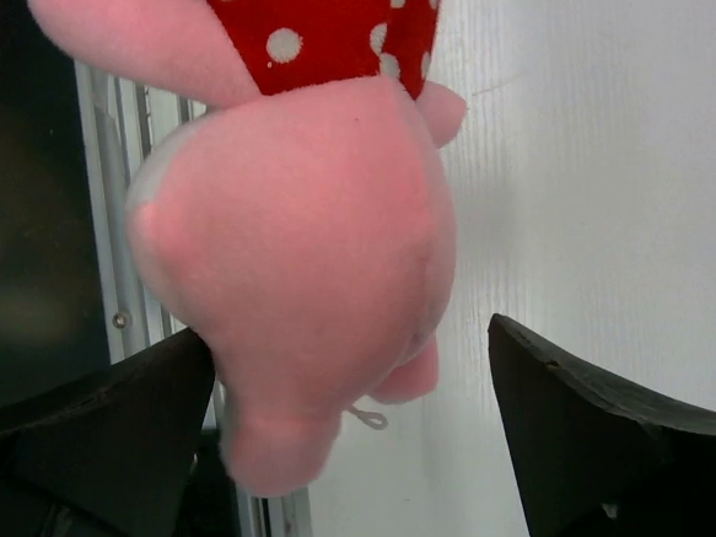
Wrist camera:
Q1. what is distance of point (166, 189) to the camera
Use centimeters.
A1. I'd estimate 12.1 cm.

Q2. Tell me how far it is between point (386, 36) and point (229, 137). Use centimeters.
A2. roughly 4.9 cm

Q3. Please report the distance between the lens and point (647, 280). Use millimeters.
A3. It's roughly 291 mm from the lens.

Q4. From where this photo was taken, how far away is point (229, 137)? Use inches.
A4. Roughly 4.8 in.

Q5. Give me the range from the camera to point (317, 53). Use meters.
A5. Looks like 0.121 m.

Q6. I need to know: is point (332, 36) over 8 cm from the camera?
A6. yes

